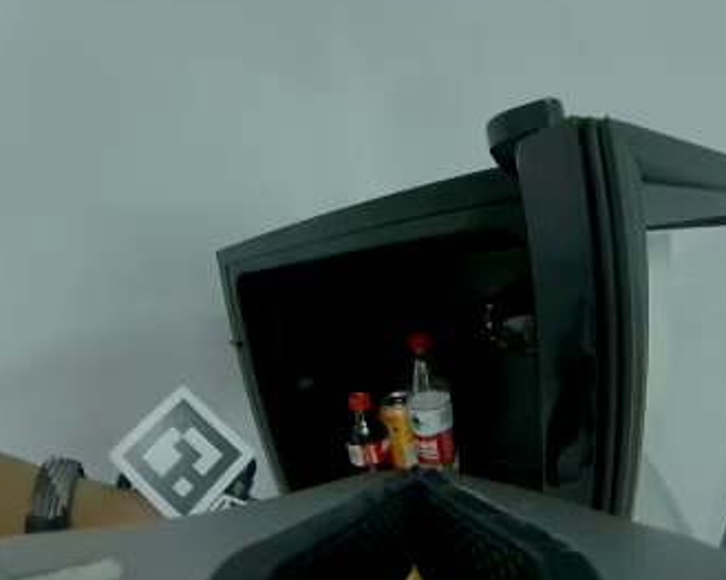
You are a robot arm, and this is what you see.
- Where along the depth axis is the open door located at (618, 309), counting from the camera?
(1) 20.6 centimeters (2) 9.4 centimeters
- (2) 9.4 centimeters
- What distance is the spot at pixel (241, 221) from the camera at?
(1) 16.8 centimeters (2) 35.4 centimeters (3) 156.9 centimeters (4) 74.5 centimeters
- (4) 74.5 centimeters
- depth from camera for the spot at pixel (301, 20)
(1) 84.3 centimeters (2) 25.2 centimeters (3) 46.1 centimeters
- (1) 84.3 centimeters
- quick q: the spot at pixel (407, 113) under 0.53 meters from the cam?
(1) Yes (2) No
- (2) No
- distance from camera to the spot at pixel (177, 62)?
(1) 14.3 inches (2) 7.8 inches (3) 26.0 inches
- (3) 26.0 inches
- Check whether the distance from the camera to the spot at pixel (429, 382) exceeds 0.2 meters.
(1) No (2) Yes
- (2) Yes
